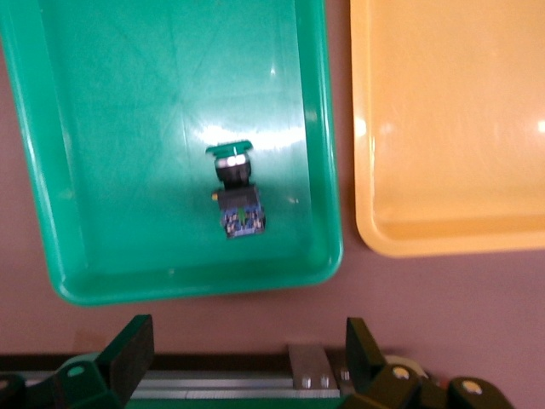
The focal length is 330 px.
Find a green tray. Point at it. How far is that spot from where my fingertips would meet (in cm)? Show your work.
Where the fingertips would meet: at (252, 325), depth ≈ 16.4 cm
Green tray: at (128, 85), depth ≈ 28.2 cm
Ahead = object depth − fingertip depth = 28.2 − 16.4 = 11.8 cm
Right of the fingertips ≈ -11.5 cm
Down from the fingertips ≈ -16.3 cm
Straight-line distance = √(ahead² + right² + down²) = √(11.8² + (-11.5)² + (-16.3)²) = 23.2 cm
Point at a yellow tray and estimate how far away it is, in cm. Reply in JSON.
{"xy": [449, 72], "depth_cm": 28.7}
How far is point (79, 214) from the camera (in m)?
0.294
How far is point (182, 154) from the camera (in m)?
0.292
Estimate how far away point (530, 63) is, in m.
0.288
